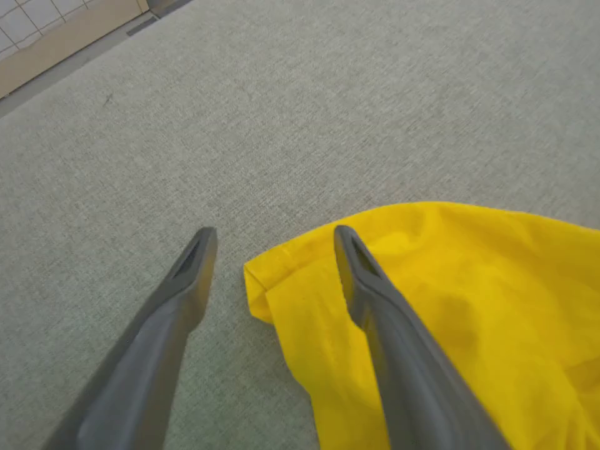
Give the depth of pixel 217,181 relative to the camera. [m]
around 0.148 m
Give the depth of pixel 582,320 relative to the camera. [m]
around 0.141 m
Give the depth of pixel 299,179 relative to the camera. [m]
around 0.154 m
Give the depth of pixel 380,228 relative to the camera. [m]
around 0.147 m
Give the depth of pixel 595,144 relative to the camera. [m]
around 0.197 m
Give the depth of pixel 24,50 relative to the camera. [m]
around 0.484 m
